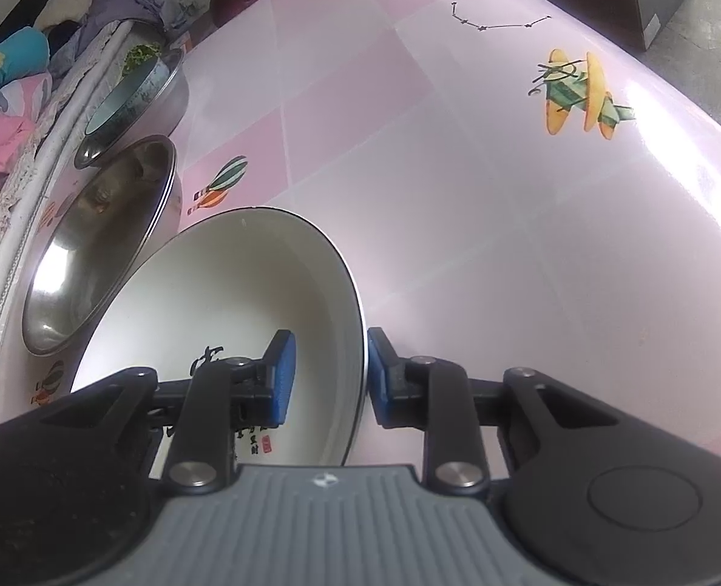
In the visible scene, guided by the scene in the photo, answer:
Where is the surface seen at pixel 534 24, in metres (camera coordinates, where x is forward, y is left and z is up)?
(0.218, -0.106, 0.152)

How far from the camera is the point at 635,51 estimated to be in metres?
0.745

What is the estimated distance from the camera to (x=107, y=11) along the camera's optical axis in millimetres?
1203

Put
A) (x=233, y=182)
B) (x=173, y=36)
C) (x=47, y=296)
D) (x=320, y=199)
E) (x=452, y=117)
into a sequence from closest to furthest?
1. (x=452, y=117)
2. (x=320, y=199)
3. (x=233, y=182)
4. (x=47, y=296)
5. (x=173, y=36)

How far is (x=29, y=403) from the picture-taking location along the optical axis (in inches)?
12.15

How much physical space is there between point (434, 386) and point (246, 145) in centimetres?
27.2

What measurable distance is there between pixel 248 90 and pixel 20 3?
1945 mm

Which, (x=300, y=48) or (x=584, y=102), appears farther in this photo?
(x=300, y=48)

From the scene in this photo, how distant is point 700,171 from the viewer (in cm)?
13.4

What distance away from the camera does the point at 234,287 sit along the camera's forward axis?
0.635 ft

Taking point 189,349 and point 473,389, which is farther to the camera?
point 189,349

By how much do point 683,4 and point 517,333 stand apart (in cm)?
115.6

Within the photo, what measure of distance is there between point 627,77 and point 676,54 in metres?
0.847

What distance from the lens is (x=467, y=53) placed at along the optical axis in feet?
0.749

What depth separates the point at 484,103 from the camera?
0.204 meters

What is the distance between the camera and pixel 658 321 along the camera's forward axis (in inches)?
4.86

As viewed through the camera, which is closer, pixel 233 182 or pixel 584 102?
pixel 584 102

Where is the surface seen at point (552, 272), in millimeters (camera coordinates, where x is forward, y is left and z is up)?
(151, -68, 6)

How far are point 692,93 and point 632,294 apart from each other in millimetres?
839

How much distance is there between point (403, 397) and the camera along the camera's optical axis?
0.319 feet

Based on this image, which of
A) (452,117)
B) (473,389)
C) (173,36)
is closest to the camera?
(473,389)

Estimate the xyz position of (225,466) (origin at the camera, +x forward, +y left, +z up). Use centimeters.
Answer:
(6.1, 1.9, -2.6)

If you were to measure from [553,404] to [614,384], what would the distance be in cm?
6.1
